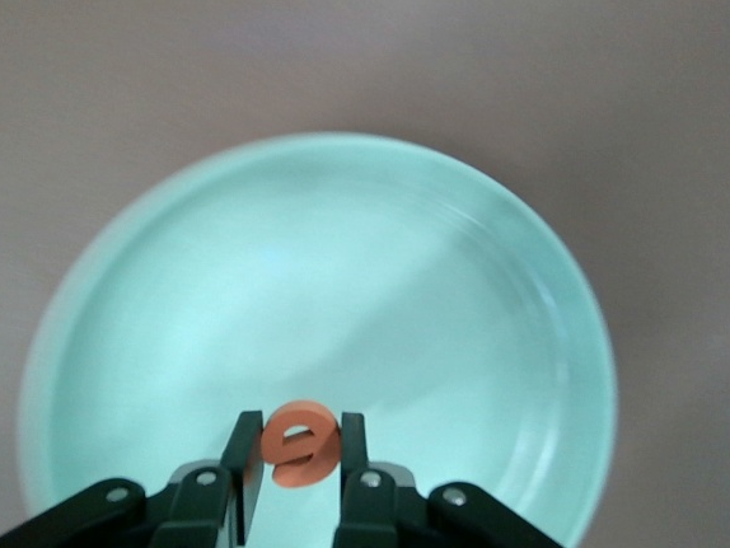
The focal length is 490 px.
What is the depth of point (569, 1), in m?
0.185
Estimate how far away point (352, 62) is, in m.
0.178
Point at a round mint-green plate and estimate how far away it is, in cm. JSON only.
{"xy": [351, 272], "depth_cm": 18.2}
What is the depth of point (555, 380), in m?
0.188
